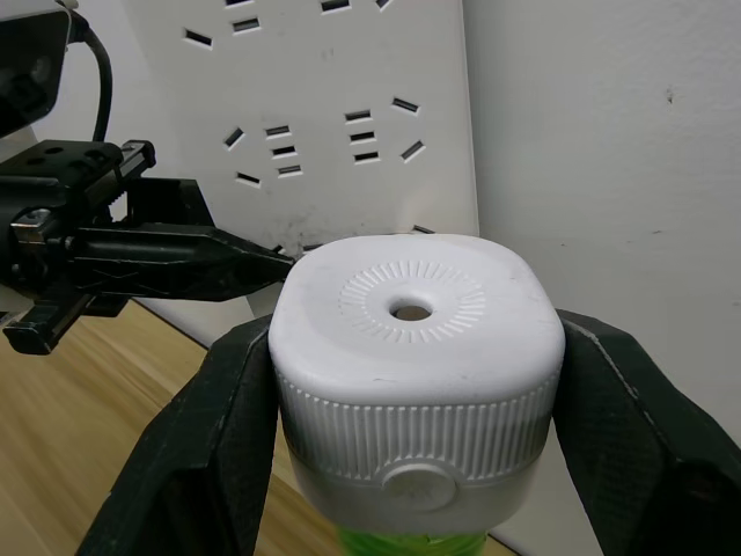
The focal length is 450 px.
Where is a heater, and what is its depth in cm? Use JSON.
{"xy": [416, 371], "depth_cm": 7.1}
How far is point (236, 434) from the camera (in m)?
0.066
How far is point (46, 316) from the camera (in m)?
0.132
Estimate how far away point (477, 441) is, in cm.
7.3
